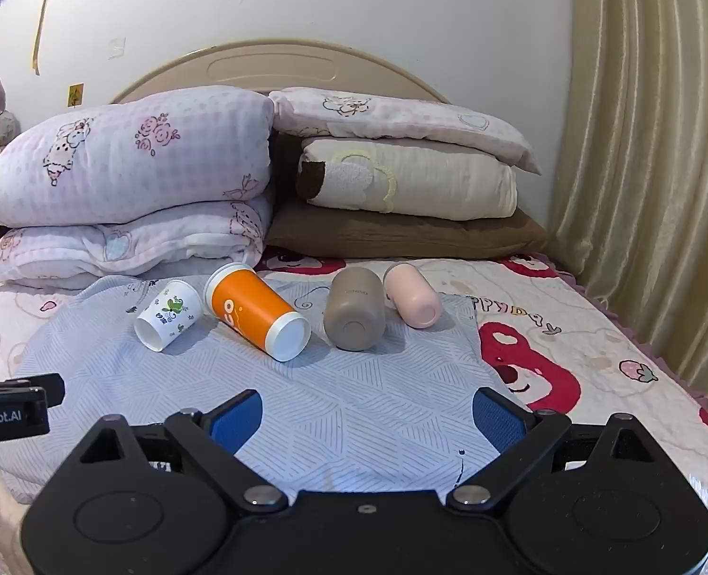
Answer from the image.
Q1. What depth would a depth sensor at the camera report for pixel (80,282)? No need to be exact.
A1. It's 54 cm away.

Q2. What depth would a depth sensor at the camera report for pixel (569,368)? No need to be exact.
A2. It's 46 cm away.

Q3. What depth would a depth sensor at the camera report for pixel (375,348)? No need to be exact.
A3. It's 43 cm away.

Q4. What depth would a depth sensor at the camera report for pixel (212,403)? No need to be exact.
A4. It's 33 cm away.

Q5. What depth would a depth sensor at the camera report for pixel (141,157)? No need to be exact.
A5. It's 48 cm away.

